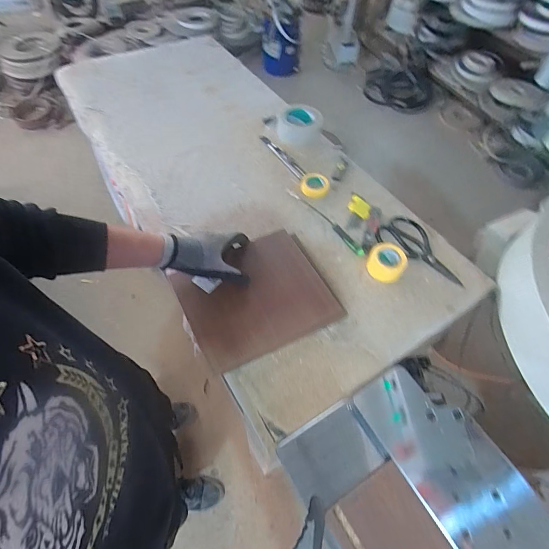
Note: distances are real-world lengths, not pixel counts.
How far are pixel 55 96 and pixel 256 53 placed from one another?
139.9 centimetres

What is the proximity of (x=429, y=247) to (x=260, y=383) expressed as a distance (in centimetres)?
42.6

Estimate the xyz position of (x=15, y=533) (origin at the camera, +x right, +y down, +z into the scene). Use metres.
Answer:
(-0.155, 0.155, 0.200)

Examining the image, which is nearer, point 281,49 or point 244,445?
point 244,445

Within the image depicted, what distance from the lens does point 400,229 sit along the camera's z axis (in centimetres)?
70.5

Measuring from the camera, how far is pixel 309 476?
529mm

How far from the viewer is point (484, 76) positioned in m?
2.27

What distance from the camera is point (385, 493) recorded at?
44.4cm

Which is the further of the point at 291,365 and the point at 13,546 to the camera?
the point at 291,365

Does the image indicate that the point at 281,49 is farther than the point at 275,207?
Yes

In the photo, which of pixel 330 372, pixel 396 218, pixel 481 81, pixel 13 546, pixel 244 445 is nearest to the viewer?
pixel 13 546

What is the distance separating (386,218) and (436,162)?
1733mm

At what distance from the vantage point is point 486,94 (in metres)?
2.25

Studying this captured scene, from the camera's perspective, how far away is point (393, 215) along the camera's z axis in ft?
2.45

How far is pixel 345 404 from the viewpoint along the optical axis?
1.686ft

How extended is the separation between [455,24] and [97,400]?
284.3cm

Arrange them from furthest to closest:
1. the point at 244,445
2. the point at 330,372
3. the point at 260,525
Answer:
the point at 244,445, the point at 260,525, the point at 330,372

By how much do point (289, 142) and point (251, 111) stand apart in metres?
0.16

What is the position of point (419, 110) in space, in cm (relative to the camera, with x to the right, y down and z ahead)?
(99.8, -113.3, 234.3)

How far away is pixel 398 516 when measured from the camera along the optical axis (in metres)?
0.43

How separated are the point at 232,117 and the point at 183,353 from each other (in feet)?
3.33

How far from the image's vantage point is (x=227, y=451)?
4.345 ft

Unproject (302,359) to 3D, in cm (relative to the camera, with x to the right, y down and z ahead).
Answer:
(4.7, 14.0, 55.4)
